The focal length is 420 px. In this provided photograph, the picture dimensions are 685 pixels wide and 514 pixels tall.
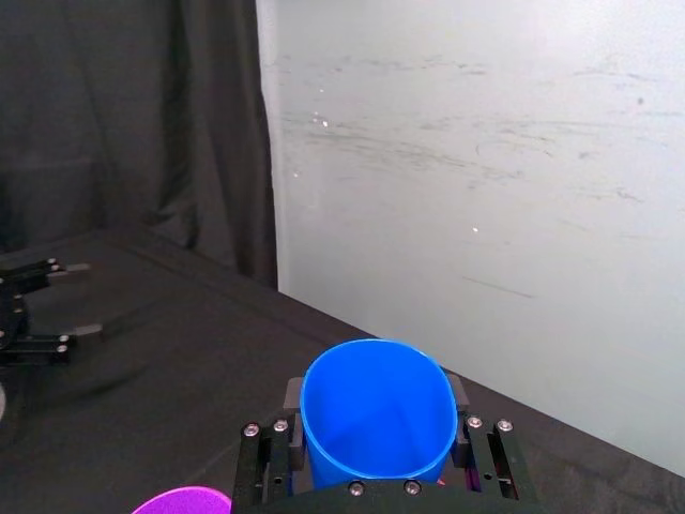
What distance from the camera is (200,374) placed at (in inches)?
16.76

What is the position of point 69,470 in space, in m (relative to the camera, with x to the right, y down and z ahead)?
(-0.215, 0.160, 0.323)

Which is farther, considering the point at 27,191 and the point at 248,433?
the point at 27,191

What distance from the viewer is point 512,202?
62.3 cm

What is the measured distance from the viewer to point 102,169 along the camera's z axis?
0.742 m

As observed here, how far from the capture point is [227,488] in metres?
0.311

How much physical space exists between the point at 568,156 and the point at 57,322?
682mm

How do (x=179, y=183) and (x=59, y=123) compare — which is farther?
(x=179, y=183)

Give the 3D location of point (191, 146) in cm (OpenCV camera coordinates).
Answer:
(-30.3, -22.9, 81.8)

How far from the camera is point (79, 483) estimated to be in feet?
1.029

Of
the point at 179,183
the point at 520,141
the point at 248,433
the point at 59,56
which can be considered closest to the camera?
the point at 248,433

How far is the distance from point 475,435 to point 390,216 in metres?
0.636

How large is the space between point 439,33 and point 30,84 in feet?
2.048

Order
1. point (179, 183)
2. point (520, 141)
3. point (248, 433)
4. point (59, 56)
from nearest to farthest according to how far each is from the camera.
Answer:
1. point (248, 433)
2. point (520, 141)
3. point (59, 56)
4. point (179, 183)

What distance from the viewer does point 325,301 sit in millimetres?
960

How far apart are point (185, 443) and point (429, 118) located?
55.8 cm

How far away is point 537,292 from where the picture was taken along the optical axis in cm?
64.3

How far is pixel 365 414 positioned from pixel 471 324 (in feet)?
1.922

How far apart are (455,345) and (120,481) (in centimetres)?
58.9

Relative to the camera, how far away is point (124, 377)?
0.420 meters

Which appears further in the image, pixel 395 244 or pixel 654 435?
pixel 395 244

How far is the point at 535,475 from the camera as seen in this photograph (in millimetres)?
322

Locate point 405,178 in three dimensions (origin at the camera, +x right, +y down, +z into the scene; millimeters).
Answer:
(100, -147, 724)
